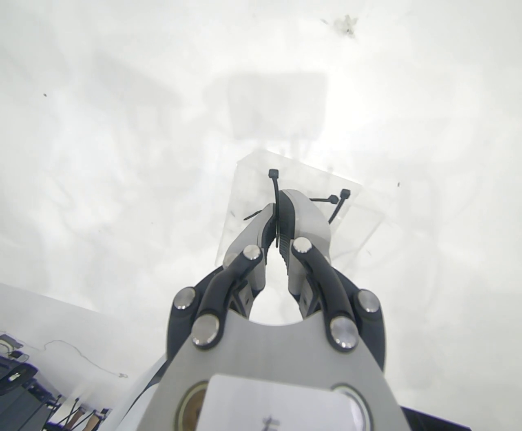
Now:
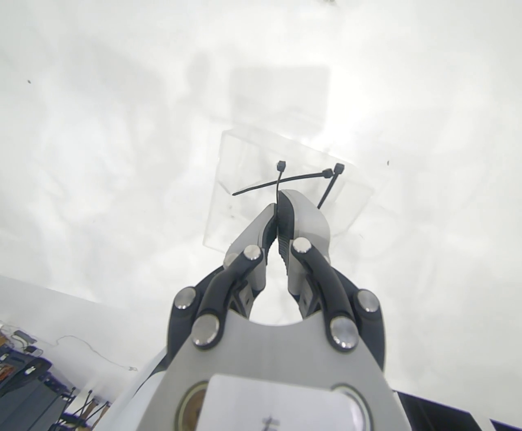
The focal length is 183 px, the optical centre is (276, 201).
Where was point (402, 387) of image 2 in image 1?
[403, 401]
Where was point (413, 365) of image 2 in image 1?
[415, 380]
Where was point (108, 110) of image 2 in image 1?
[122, 125]
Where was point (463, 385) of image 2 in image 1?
[463, 400]
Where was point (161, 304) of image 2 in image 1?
[161, 315]
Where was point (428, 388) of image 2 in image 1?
[429, 402]
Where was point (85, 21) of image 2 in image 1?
[104, 39]
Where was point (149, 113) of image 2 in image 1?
[163, 129]
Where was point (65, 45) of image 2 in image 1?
[83, 61]
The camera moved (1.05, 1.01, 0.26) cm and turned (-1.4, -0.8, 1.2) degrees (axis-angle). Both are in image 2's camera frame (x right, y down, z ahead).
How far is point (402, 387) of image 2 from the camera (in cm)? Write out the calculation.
Match in image 1: (403, 401)
Lens distortion: small
With the camera's turn undone = (403, 401) rotated by (1.4, 0.8, -1.2) degrees = (408, 391)
Shift in x = 408 - 402 = 6 px, too small to triangulate
Estimated depth ~ 27.2 cm
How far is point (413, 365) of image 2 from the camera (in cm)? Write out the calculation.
Match in image 1: (415, 380)
Lens distortion: small
With the camera's turn undone = (415, 380) rotated by (1.4, 0.8, -1.2) degrees = (419, 370)
Shift in x = 419 - 413 = 6 px, too small to triangulate
Estimated depth ~ 24.3 cm
